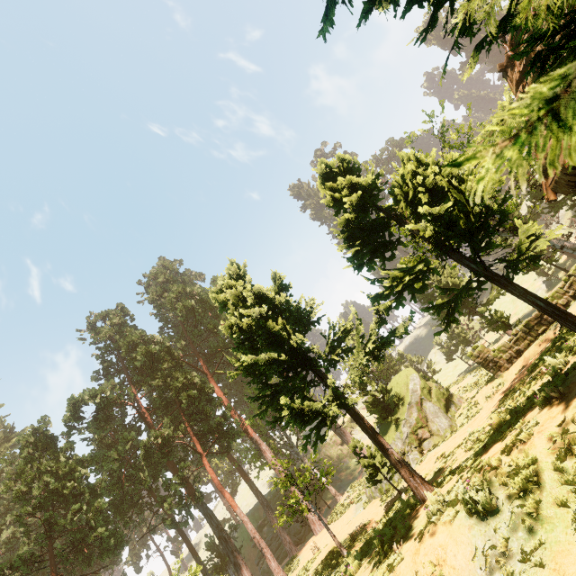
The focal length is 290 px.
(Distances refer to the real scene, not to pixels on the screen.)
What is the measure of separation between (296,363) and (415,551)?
17.9 feet

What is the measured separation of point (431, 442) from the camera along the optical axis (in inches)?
755

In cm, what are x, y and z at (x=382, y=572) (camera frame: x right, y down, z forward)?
(203, 610, 617)

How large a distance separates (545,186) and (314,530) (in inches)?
1213

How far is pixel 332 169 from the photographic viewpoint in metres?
9.26

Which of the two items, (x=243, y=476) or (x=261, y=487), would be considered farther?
(x=261, y=487)

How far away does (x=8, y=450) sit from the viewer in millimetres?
44531

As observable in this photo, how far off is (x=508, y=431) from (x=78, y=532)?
29.1 meters

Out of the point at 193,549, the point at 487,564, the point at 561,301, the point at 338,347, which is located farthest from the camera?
the point at 193,549

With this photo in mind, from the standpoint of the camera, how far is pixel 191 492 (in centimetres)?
2561

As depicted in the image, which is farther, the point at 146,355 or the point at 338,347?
the point at 146,355

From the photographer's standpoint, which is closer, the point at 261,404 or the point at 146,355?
the point at 261,404

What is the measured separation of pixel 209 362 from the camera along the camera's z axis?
41.2 metres

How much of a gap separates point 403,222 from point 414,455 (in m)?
17.4

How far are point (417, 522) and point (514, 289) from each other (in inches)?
239

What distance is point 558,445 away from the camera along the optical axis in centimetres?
488

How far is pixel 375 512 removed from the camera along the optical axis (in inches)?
712

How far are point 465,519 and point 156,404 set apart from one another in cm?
3296

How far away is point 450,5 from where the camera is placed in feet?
6.40

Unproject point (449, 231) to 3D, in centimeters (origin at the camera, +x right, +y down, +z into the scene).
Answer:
(357, -124, 636)

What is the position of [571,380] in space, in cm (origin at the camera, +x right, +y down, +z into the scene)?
(640, 208, 651)

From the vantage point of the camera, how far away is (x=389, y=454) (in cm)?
887

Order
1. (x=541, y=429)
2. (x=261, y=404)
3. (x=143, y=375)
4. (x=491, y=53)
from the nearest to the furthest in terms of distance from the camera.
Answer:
(x=541, y=429) < (x=261, y=404) < (x=143, y=375) < (x=491, y=53)
